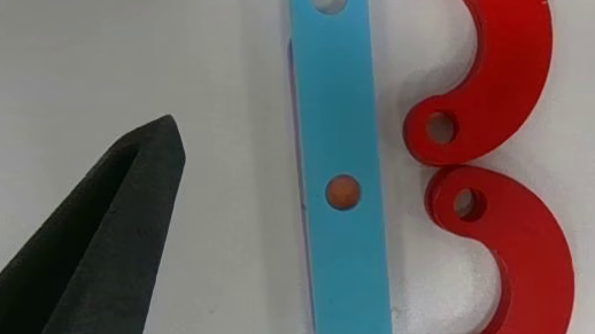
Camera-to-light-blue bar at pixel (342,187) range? about 19.5cm
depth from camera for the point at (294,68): about 19.1cm
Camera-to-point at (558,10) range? about 20.8cm
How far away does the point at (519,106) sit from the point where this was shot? about 20.1cm
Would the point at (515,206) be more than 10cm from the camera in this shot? yep
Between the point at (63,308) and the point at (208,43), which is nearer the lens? the point at (63,308)
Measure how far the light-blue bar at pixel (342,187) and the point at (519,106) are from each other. about 5.5cm
